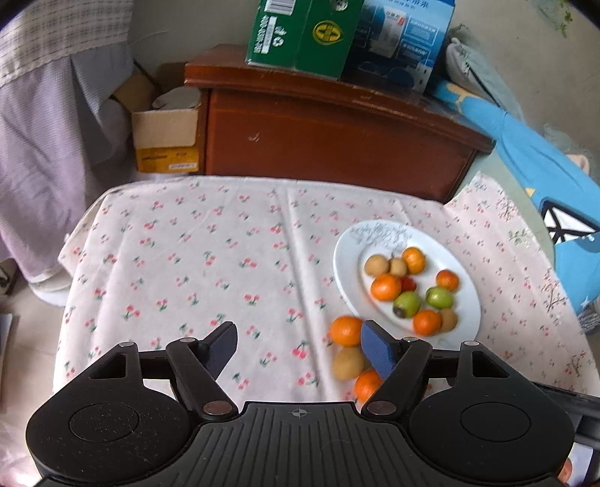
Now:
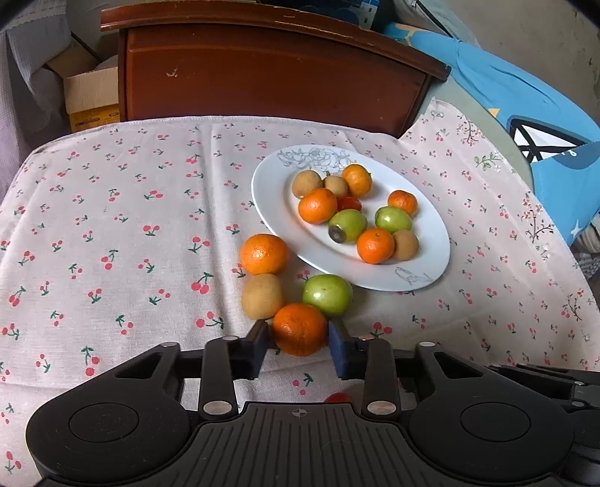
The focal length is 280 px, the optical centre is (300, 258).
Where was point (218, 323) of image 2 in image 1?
[314, 381]
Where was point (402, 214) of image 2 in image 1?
[448, 294]
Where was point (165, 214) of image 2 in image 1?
[262, 285]
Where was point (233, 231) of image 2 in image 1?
[321, 306]
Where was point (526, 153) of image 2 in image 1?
[552, 233]
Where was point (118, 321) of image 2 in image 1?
[235, 378]
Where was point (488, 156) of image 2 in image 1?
[520, 232]
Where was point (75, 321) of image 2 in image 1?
hidden
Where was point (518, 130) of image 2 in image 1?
[548, 212]
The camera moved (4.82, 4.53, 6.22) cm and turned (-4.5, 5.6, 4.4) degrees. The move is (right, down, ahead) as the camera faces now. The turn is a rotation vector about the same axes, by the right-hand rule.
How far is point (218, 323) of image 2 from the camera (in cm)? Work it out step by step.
Match in image 1: (314, 381)
Lens distortion: too large to triangulate
Depth by eye ≈ 16.5 cm
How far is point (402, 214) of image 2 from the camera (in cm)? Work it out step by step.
Match in image 1: (448, 294)
Lens distortion: too large to triangulate
Depth by eye ≈ 23.9 cm
